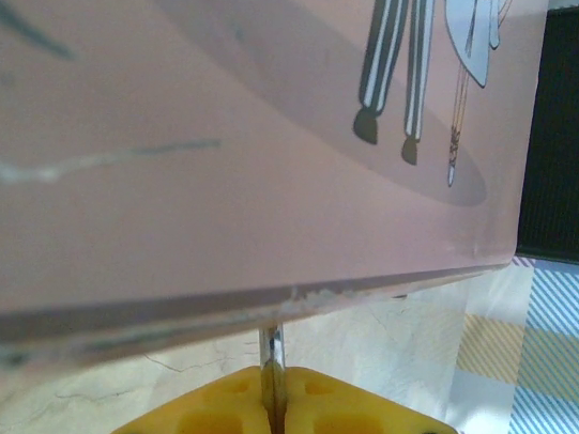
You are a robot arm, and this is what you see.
Measured from the camera, the farther of the point at <319, 380> and the point at <523, 263> is the point at <523, 263>.
The distance from the camera to the point at <499, 417> is 61.0 cm.
The picture puts the point at <119, 266> at a depth of 3.7 cm.
Measured from the camera, the point at <24, 324> is 3.2 cm away.
The Euclidean distance from the point at <319, 380> to the point at <499, 417> measures 66.3 cm.
The direct distance between the point at <546, 47> and the point at <24, 324> works out to 61.9 cm.
Along the camera's viewing axis, the point at <546, 47> is 51.2 cm out.
